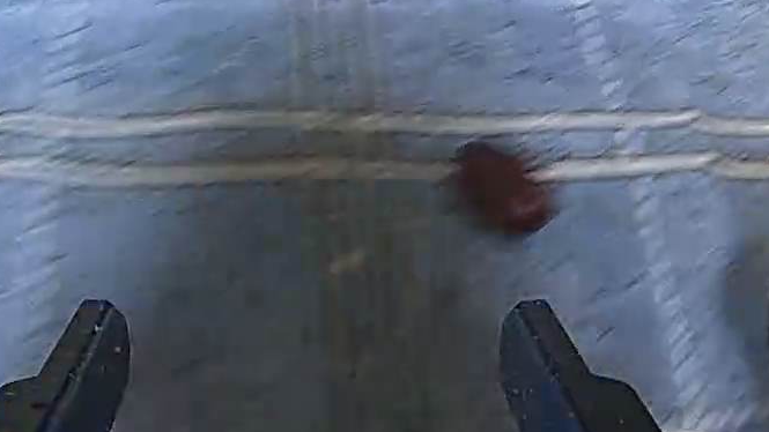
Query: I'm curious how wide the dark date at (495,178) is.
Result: Around 1.9 centimeters, I'd say.
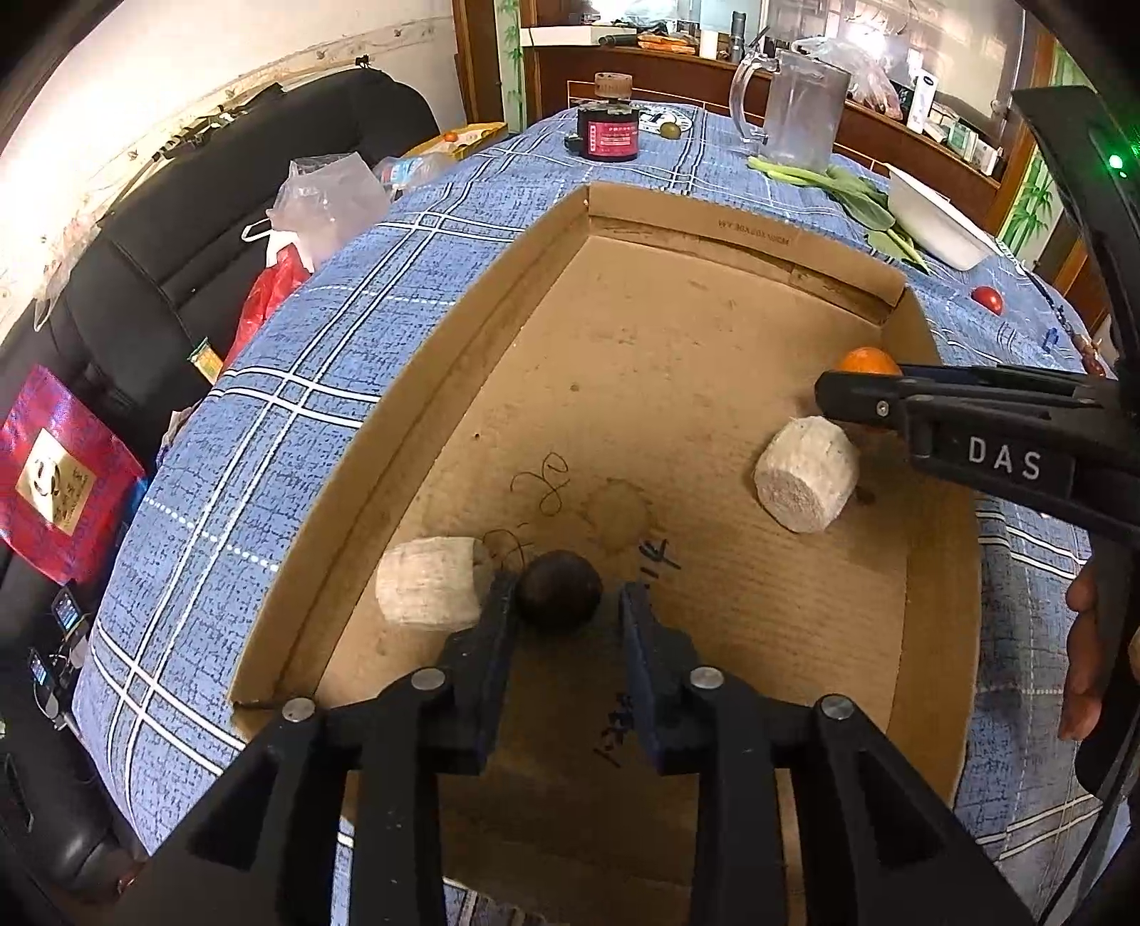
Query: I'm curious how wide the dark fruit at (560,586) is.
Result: Around 2.2 centimeters, I'd say.
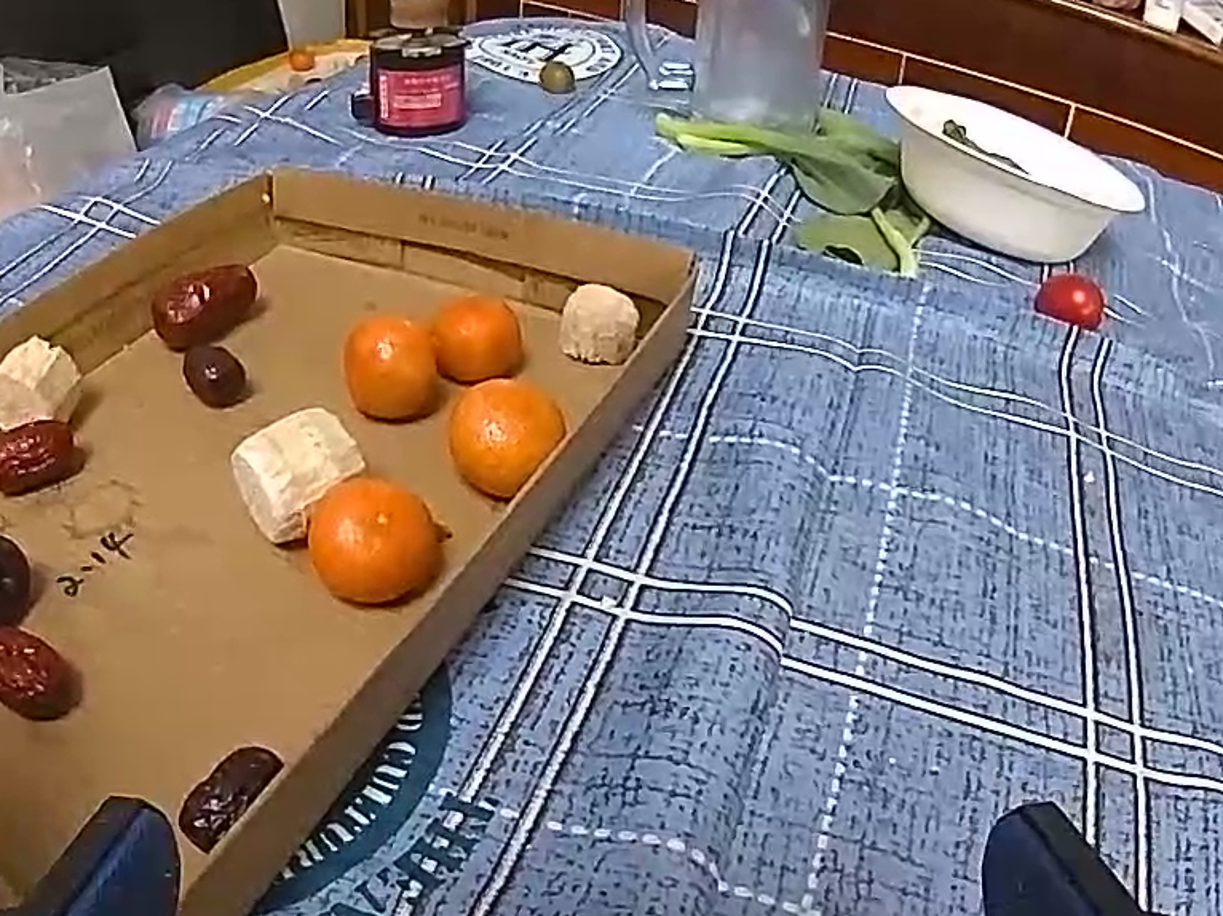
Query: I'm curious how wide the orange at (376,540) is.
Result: Around 3.4 centimeters, I'd say.
